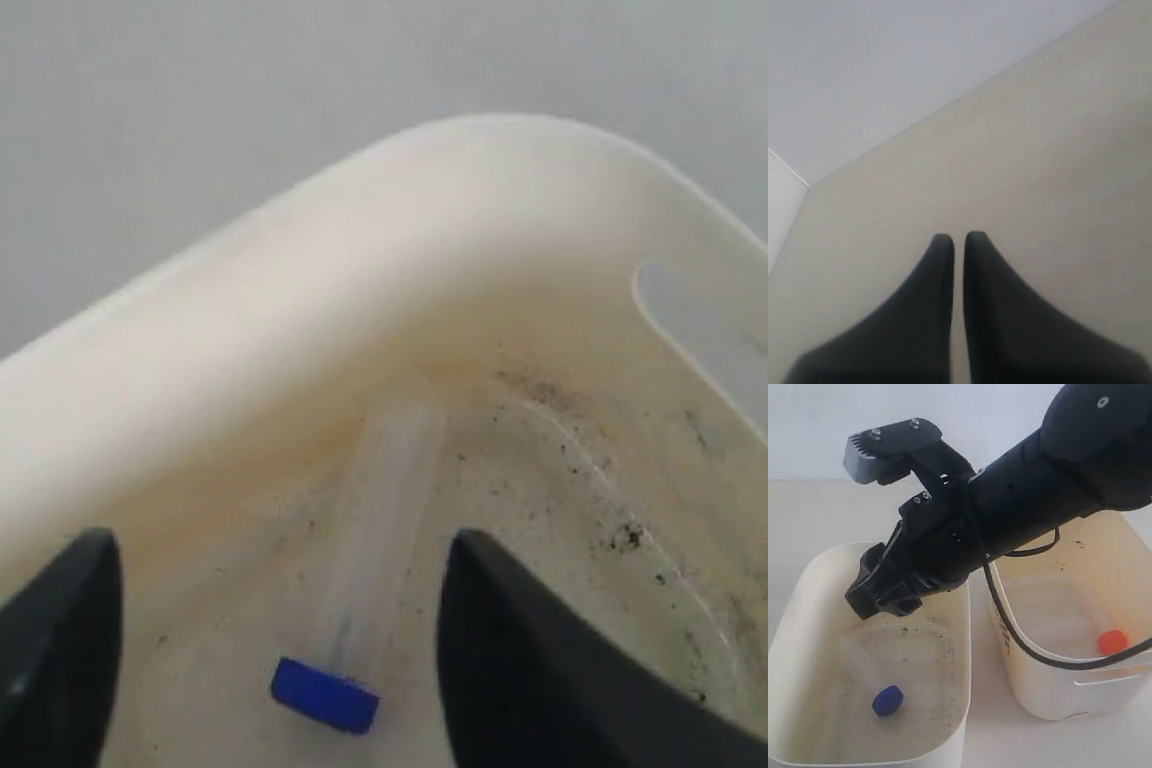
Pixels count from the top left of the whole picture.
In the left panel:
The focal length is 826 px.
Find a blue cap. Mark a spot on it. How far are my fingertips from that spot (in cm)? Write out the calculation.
Where the fingertips would meet: pixel (286, 587), depth ~ 12.0 cm
Blue cap: pixel (327, 696), depth ~ 27.9 cm
Forward = object depth - fingertip depth = 27.9 - 12.0 = 15.9 cm
Right of the fingertips ~ 1.3 cm
Down from the fingertips ~ 7.8 cm
Distance = sqrt(forward**2 + right**2 + down**2) = sqrt(15.9**2 + 1.3**2 + 7.8**2) = 17.8 cm
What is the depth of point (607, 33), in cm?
37.8
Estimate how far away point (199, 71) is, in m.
0.430
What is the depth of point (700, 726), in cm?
7.2
